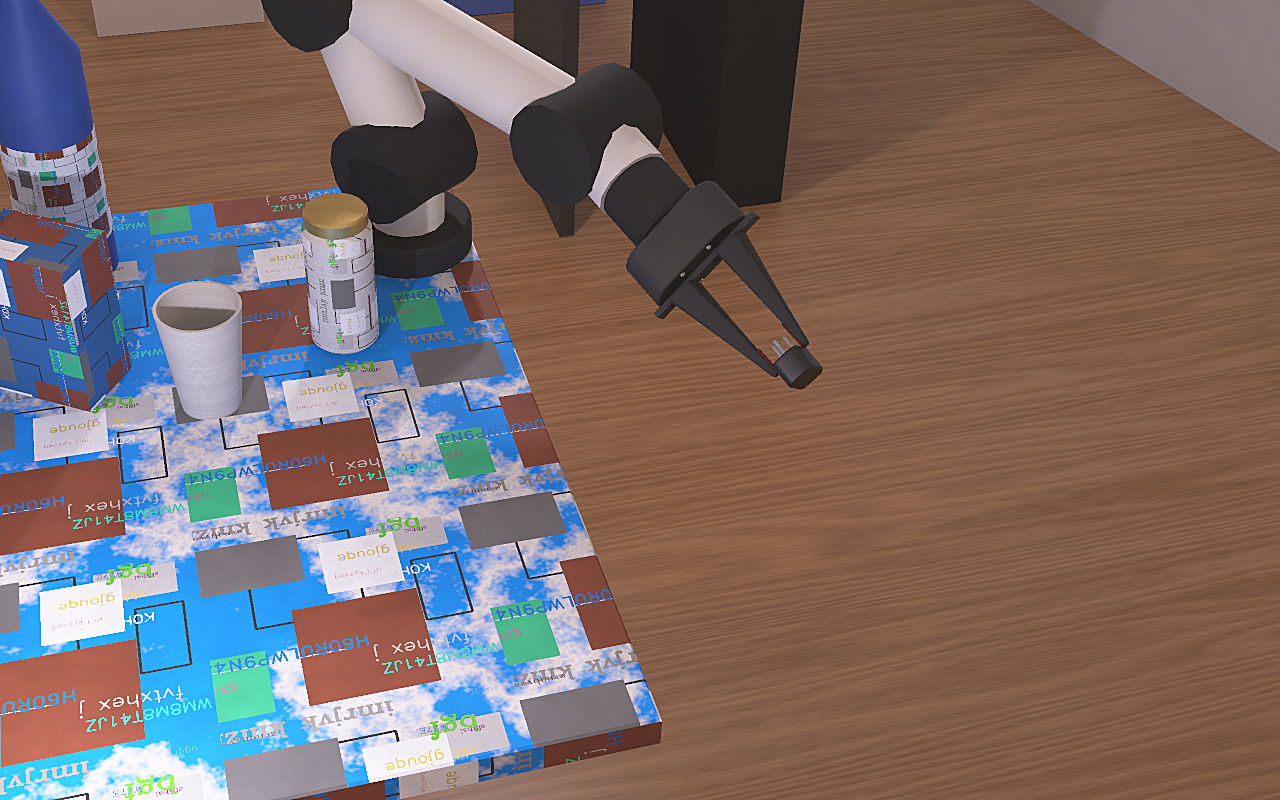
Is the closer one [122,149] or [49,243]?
[49,243]

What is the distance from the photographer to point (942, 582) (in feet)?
8.845

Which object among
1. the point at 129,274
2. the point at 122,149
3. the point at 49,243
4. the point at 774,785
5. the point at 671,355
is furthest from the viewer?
the point at 122,149

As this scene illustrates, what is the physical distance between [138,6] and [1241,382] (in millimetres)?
2635

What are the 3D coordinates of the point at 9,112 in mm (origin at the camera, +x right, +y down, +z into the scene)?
(-571, -260, 1500)

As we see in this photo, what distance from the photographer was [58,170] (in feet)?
5.058

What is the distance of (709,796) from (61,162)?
4.241 ft

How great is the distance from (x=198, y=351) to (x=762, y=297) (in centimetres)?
49.0

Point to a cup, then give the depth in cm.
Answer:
(206, 351), 142.5 cm

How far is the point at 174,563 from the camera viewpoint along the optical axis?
1.346m

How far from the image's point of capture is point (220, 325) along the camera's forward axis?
1.417m

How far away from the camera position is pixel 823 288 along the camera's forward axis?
10.878 ft

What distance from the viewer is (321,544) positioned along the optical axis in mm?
1370

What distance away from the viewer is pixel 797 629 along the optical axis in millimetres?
2602

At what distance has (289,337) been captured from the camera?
1581mm

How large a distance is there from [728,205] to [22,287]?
61.1 cm

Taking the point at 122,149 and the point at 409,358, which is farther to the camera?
the point at 122,149

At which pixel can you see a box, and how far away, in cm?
[58,312], 141.7 cm

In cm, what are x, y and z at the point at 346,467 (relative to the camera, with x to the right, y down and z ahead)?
(-25.6, 5.9, 144.4)
